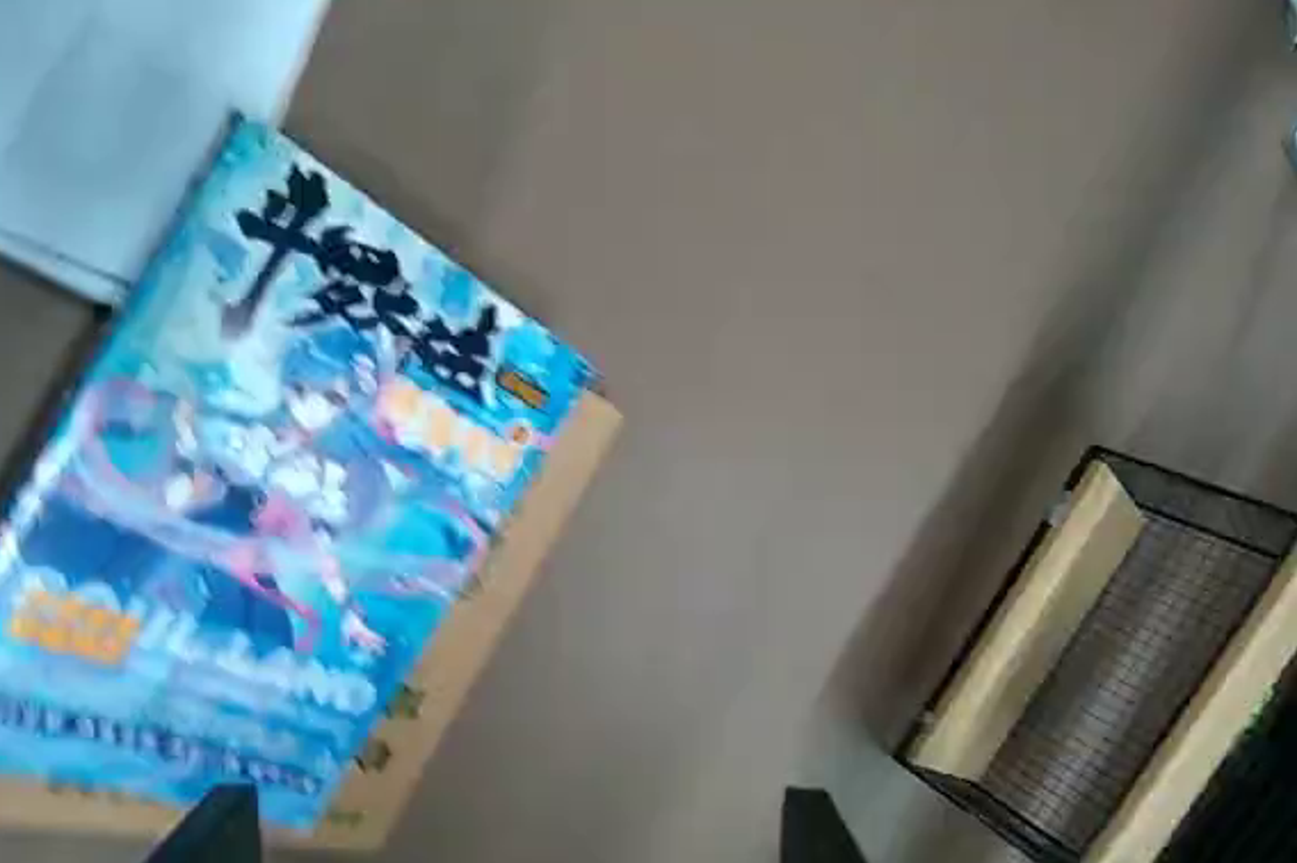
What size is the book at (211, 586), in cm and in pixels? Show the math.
Real size ≈ 21.5 cm
Endpoints: (90, 789), (420, 239)
Apparent size = sqrt((420 - 90)^2 + (789 - 239)^2) = 641 px
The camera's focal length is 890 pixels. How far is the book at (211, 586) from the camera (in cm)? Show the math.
Depth = focal length * real size / apparent size = 890 * 21.5 / 641 = 29.9 cm
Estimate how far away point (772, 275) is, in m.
0.423
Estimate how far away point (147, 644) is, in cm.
28.8
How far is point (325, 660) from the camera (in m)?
0.326
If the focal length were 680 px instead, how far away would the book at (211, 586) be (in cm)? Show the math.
Depth = focal length * real size / apparent size = 680 * 21.5 / 641 = 22.8 cm
